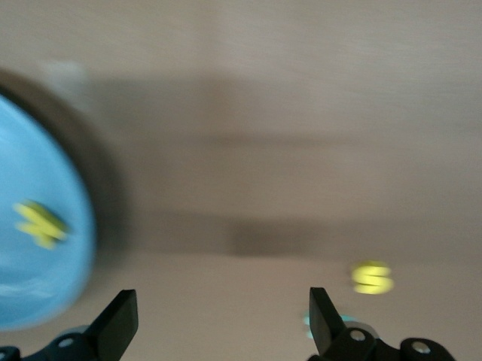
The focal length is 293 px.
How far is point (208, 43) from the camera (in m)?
0.174
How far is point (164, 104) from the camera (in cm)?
18.7
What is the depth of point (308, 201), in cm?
20.4
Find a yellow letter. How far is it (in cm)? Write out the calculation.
Pixel: (41, 224)
Edges: (15, 204), (60, 241)
Apparent size = √((60 - 15)² + (241 - 204)²) = 58 px
Physical size ≈ 4.2 cm
Depth = focal length × physical size / apparent size = 293 × 4.2 / 58 = 21.2 cm
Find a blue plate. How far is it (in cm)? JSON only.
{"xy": [37, 165], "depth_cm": 19.8}
